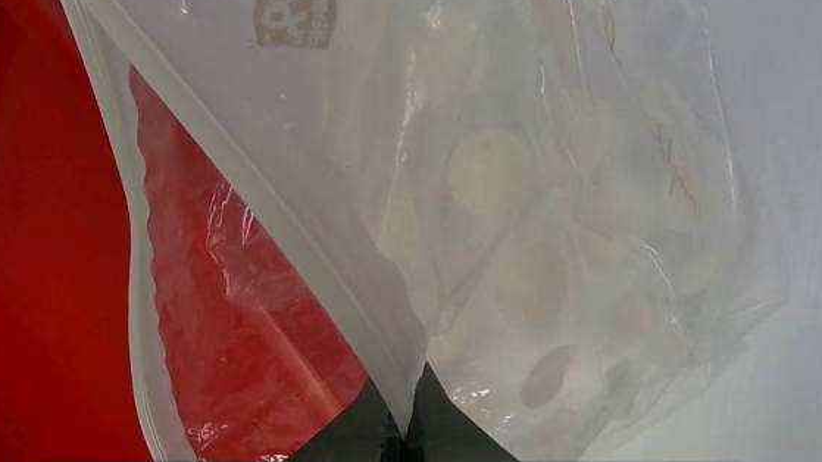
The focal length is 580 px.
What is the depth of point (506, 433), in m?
0.313
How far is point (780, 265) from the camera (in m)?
0.274
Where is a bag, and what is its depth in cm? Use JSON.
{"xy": [465, 127], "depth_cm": 27.5}
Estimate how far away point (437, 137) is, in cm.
27.8
